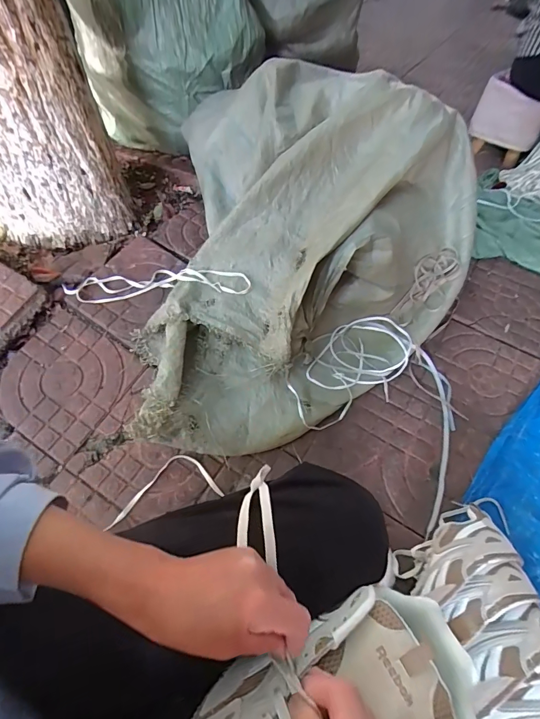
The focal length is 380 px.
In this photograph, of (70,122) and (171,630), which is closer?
(171,630)

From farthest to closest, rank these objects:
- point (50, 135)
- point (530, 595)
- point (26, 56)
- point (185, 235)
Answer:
1. point (185, 235)
2. point (50, 135)
3. point (26, 56)
4. point (530, 595)

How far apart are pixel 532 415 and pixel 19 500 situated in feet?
2.95

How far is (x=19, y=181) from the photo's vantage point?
810 mm

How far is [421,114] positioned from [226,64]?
2.010ft

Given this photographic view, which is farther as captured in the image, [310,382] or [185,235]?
[185,235]

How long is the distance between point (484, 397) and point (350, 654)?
698 mm

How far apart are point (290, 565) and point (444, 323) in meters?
0.78

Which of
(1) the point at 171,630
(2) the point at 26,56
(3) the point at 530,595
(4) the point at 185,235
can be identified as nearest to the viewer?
(1) the point at 171,630

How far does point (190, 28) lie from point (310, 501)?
125.1 centimetres

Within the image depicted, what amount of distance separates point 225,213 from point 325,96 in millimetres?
325

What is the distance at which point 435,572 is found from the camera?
0.56 metres

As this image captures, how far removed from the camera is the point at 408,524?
68.7 cm

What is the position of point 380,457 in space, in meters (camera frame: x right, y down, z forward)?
(0.217, 0.193, 0.752)

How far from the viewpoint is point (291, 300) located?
72.5 centimetres

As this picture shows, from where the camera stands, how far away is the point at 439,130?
783 mm

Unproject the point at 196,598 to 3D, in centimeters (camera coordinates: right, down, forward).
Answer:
(-4.7, 15.3, 24.4)

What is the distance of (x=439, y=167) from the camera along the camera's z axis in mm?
865

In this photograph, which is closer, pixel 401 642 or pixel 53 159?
pixel 401 642

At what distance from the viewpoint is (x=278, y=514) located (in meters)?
0.33

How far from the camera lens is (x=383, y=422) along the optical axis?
2.585ft

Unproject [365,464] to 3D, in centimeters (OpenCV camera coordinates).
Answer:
(18.6, 20.4, 74.4)

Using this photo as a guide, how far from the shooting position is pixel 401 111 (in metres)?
0.80
